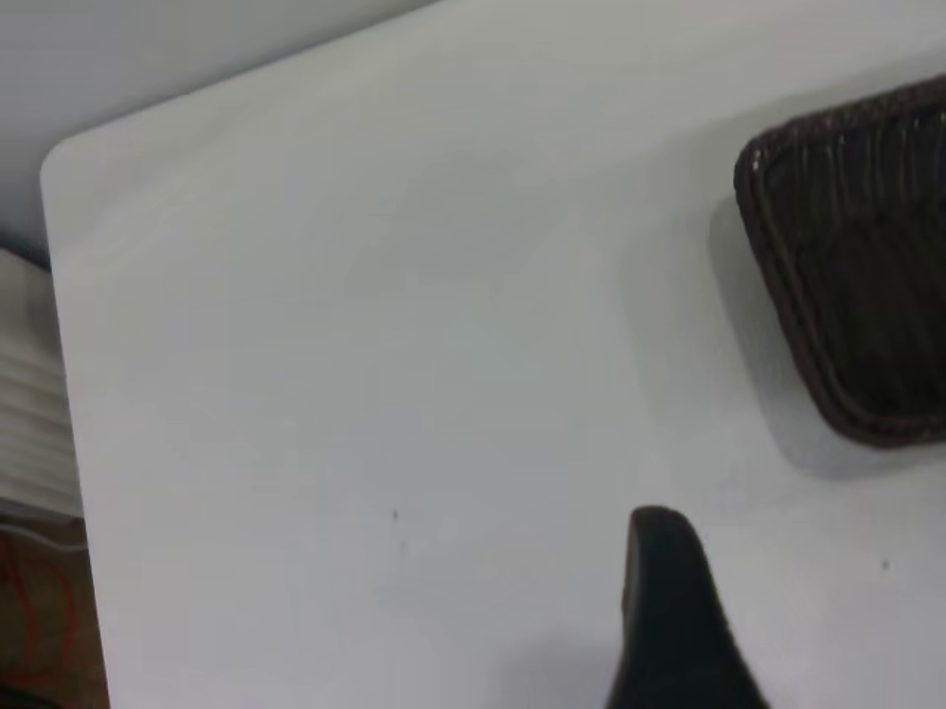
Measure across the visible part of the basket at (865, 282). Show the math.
Actual size ≈ 18.1 cm
Opposite edges: (839, 107), (839, 433)
Size in the image = 433 − 107 = 326 px
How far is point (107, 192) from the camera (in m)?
0.70
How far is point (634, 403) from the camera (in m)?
0.58
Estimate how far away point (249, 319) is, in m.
0.64
